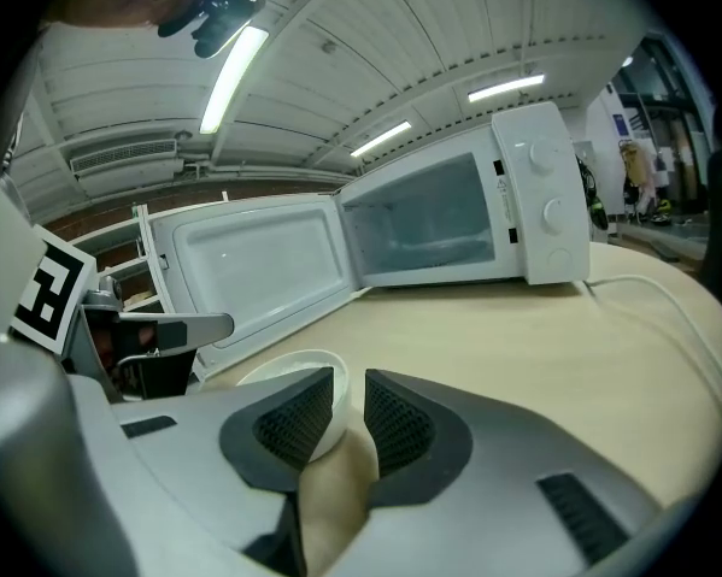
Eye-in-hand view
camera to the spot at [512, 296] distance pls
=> 230 millimetres from the camera.
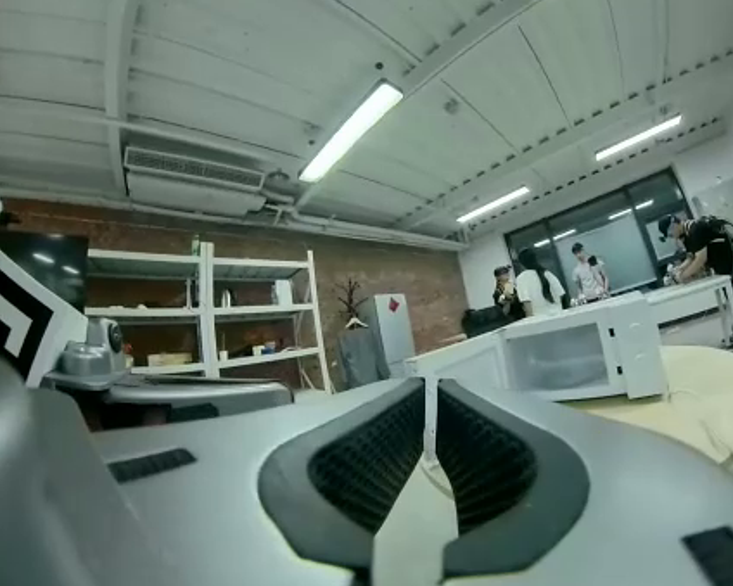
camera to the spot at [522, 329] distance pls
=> 678 millimetres from the camera.
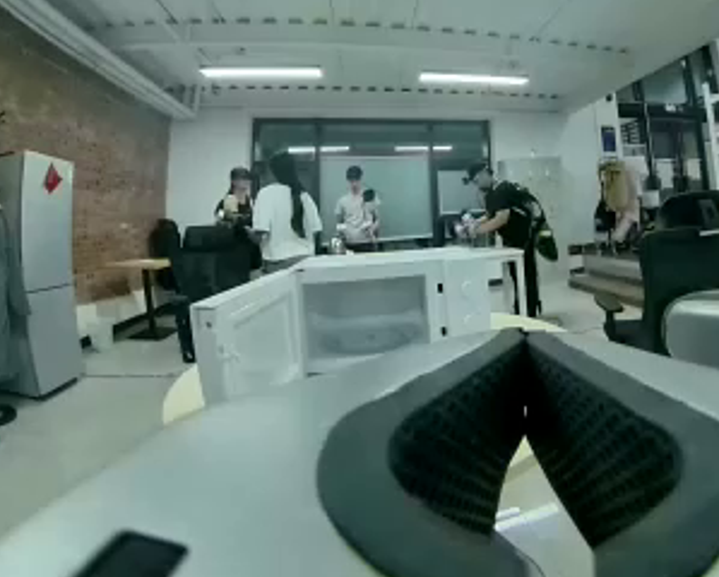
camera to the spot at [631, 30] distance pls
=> 2189 millimetres from the camera.
